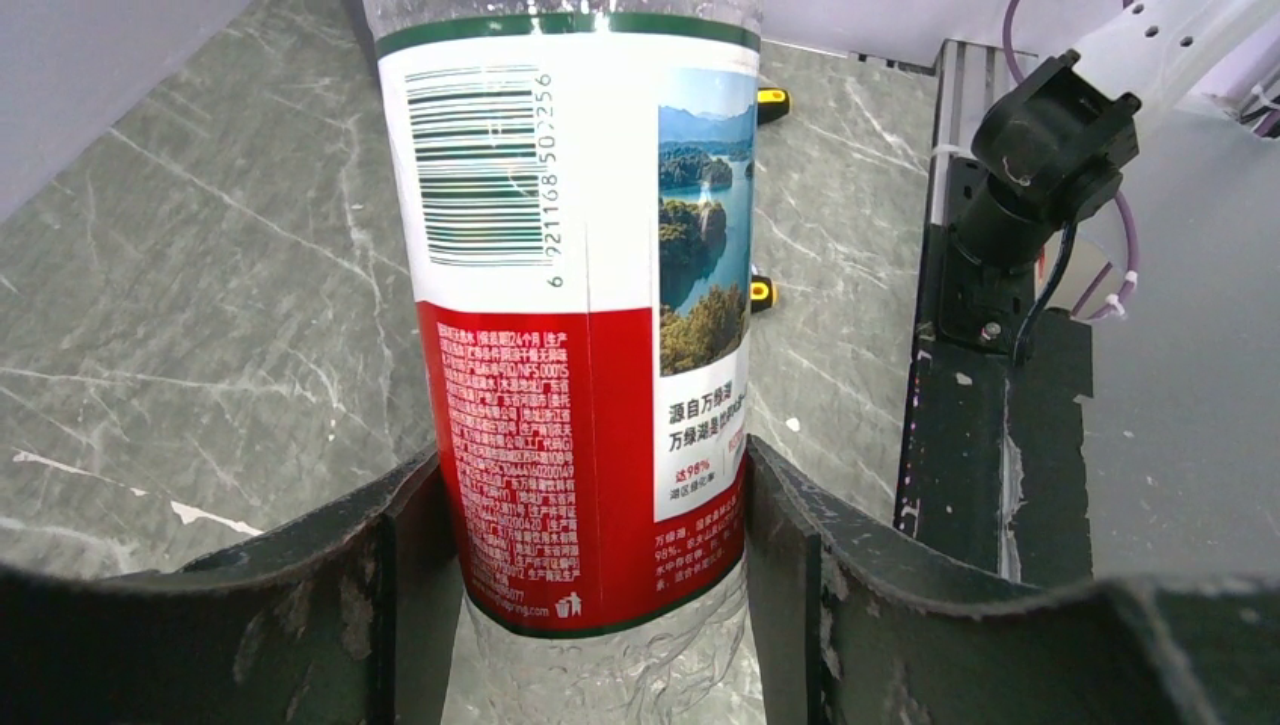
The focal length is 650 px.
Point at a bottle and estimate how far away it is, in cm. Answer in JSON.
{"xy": [571, 106], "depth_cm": 7.9}
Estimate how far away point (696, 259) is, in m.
0.092
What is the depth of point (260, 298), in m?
0.480
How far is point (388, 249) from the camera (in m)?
0.507
